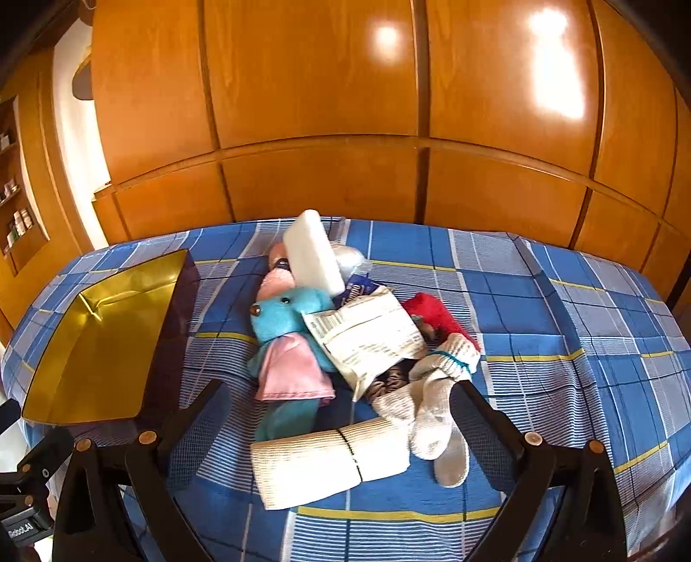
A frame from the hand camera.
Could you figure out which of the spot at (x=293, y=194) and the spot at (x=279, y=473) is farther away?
the spot at (x=293, y=194)
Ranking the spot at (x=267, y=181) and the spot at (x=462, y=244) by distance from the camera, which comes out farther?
the spot at (x=267, y=181)
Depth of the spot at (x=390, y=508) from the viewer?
14.1 centimetres
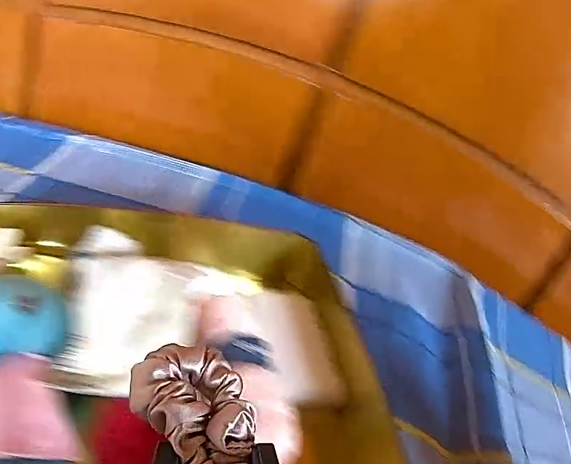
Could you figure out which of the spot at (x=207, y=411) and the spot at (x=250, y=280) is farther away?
the spot at (x=250, y=280)
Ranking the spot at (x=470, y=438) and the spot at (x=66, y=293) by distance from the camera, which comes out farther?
the spot at (x=470, y=438)
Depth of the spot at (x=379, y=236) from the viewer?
51.2 centimetres
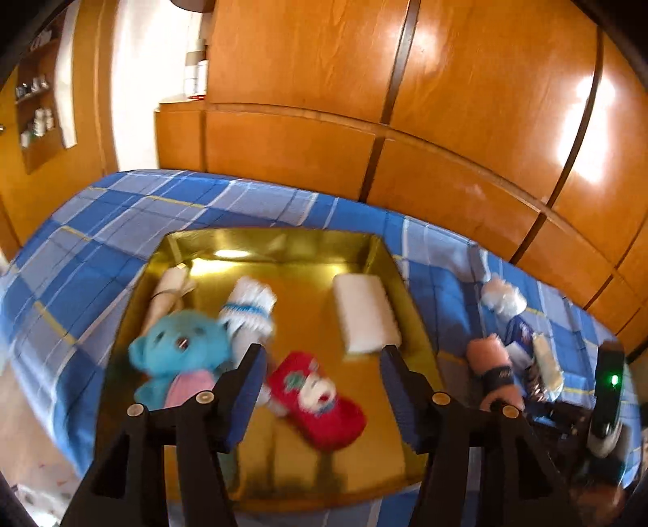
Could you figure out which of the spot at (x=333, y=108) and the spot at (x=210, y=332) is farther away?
the spot at (x=333, y=108)
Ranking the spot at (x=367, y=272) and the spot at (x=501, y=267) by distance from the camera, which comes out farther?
the spot at (x=501, y=267)
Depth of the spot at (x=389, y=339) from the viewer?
23.5 centimetres
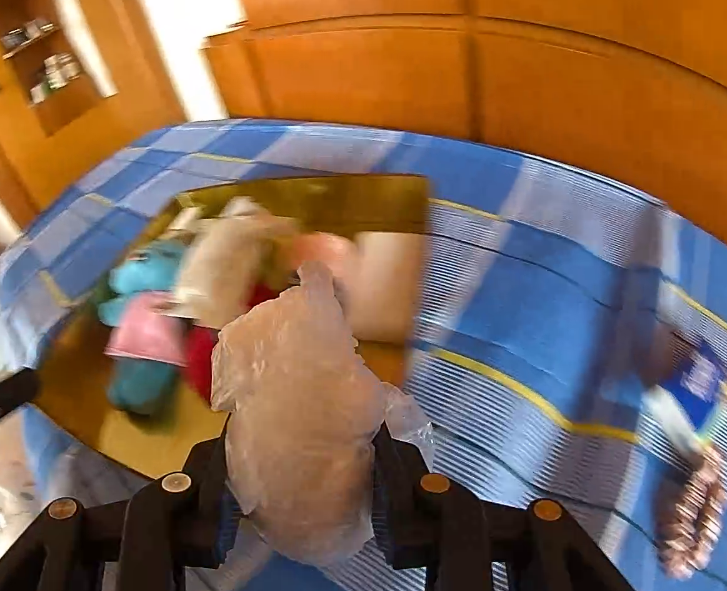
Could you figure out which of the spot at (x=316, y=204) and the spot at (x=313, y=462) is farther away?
the spot at (x=316, y=204)
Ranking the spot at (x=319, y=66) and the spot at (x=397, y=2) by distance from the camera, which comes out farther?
the spot at (x=319, y=66)
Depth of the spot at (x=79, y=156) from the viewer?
126.0 centimetres
